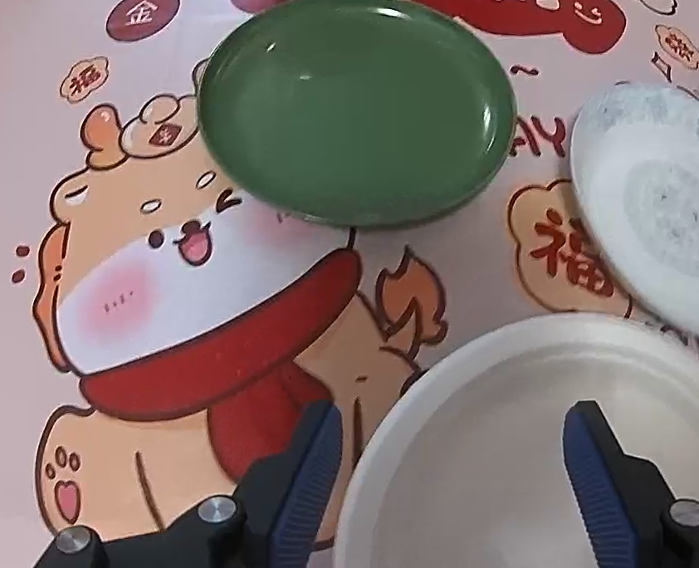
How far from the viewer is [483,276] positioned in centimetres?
24.4

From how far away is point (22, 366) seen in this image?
0.698 feet

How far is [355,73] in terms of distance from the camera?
0.918ft

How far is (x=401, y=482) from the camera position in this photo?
18.8 centimetres

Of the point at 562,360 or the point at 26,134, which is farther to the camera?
the point at 26,134

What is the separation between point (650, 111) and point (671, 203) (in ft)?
0.21

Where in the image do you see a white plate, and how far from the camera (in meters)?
(557, 544), 0.194 meters

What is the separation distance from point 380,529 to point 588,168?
22.0 centimetres

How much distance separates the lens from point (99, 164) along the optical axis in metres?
0.26

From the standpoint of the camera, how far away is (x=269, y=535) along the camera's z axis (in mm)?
77

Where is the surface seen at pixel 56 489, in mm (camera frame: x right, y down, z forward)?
(-139, 91, 193)

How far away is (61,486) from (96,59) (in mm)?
256

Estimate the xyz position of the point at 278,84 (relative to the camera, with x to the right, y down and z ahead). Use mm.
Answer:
(-43, -111, 272)

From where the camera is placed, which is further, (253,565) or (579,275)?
(579,275)

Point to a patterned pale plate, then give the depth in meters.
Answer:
(686, 212), 0.261 meters

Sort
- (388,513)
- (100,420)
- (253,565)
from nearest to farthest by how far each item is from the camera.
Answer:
(253,565) < (388,513) < (100,420)

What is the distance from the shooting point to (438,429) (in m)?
0.20

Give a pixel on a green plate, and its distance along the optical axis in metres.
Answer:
(359, 121), 0.268 metres

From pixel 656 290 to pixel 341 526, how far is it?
19.9cm

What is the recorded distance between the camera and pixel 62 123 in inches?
10.52
